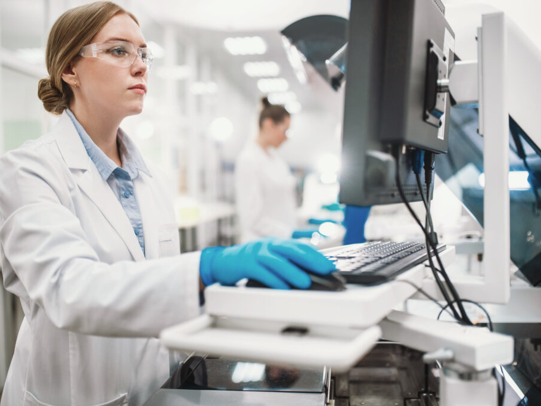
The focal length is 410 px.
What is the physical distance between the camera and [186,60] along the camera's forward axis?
22.6ft

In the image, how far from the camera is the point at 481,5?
3.75 feet

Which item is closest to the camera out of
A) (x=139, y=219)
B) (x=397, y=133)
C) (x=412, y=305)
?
(x=397, y=133)

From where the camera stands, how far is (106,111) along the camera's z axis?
1029mm

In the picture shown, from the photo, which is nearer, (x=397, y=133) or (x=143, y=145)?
(x=397, y=133)

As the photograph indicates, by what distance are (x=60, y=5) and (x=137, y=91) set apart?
3.01m

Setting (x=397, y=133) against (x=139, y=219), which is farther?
(x=139, y=219)

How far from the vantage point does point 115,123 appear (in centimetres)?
107

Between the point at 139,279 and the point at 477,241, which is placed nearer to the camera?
the point at 139,279

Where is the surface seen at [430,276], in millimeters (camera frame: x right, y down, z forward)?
(285, 131, 732)

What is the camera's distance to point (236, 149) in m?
10.4

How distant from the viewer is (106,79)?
1002 mm

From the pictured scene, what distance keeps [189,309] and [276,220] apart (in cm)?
266

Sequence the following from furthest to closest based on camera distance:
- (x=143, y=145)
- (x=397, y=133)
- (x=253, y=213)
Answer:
(x=143, y=145) > (x=253, y=213) > (x=397, y=133)

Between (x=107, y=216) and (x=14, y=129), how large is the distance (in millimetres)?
2397

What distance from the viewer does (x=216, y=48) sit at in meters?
7.22

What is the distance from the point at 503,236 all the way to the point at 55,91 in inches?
43.2

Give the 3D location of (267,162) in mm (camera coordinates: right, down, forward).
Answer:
(-26, -323, 3278)

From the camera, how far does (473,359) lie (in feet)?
1.64

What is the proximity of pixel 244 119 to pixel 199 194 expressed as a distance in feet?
14.1

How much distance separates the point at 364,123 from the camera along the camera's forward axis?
578 mm

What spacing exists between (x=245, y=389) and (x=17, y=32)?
10.2 ft

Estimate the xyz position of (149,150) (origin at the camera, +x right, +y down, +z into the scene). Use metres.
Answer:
(-1.64, -0.71, 5.58)
